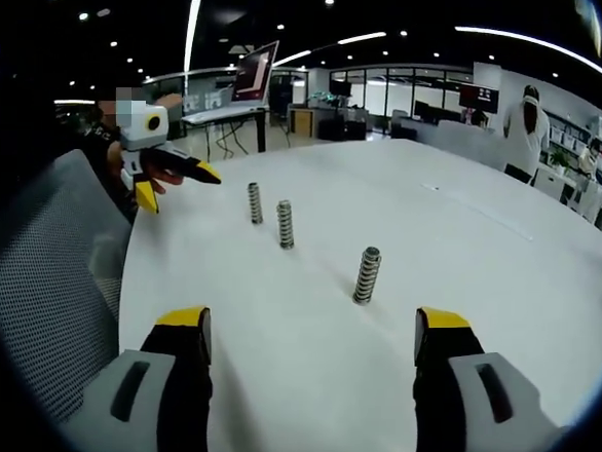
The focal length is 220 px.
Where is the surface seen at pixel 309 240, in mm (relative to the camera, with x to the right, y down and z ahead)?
(11, 19, 274)

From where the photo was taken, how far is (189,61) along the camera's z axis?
3.877 m

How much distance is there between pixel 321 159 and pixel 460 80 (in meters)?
5.154

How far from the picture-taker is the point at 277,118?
5.087 metres

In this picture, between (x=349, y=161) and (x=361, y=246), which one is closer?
(x=361, y=246)

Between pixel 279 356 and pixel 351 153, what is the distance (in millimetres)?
679

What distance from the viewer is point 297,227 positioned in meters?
0.300

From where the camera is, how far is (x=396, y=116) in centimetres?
418.7

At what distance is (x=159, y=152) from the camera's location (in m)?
0.281

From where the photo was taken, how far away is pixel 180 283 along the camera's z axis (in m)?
0.205

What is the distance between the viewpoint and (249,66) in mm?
690

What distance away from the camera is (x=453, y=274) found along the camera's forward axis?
8.02 inches

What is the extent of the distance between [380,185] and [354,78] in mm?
5994

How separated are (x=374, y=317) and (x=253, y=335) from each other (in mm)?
104

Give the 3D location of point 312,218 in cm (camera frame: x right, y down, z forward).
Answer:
(1.7, -1.1, 32.2)

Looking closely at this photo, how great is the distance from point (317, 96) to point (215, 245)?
5.666 meters

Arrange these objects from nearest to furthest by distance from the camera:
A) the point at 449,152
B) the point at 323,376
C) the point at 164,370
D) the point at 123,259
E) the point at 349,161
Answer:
the point at 164,370 < the point at 323,376 < the point at 123,259 < the point at 349,161 < the point at 449,152

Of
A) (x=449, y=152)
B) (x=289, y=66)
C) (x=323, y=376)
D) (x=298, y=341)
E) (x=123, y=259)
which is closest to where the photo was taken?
(x=323, y=376)

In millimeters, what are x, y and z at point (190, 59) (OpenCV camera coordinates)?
(-2915, -4266, 3841)

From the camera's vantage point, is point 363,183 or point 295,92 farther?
point 295,92

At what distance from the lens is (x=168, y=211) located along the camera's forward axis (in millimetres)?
351

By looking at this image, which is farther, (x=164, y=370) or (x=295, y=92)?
(x=295, y=92)

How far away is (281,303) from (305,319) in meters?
0.028
